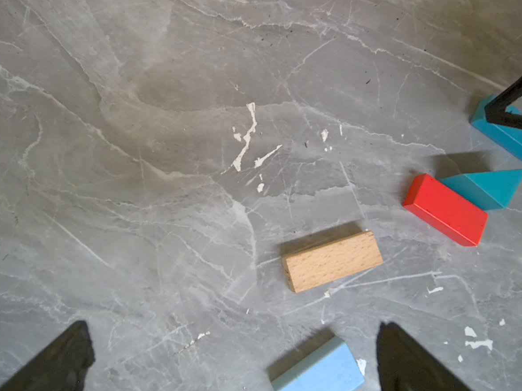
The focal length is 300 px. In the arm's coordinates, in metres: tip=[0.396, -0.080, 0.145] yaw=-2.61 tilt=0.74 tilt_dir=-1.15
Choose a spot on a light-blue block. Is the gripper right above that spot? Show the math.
Light-blue block: at (318, 382)
Going straight down, the gripper lands at: (210, 294)
Gap right in the image ~ 0.074 m
Gap up in the image ~ -0.054 m
Image right, in the arm's axes = (cos(yaw), sin(yaw)) = (cos(-2.61), sin(-2.61)) = (-0.862, -0.507)
Image up, in the arm's axes = (-sin(yaw), cos(yaw)) = (0.507, -0.862)
Move = gap right * image right + gap up * image up = 0.074 * (-0.862, -0.507) + (-0.054) * (0.507, -0.862) = (-0.091, 0.009) m
Goal = tip + move = (0.396, -0.080) + (-0.091, 0.009) = (0.305, -0.071) m
Length of the move = sqrt((-0.091)**2 + 0.009**2) = 0.091 m
Lined up (within 0.02 m)? 0.091 >= 0.02, so no
